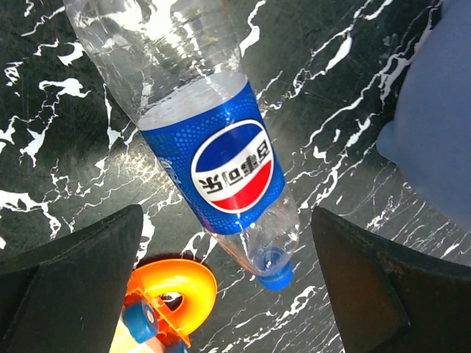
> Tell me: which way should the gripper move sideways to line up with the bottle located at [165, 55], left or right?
left
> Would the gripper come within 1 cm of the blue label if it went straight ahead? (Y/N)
N
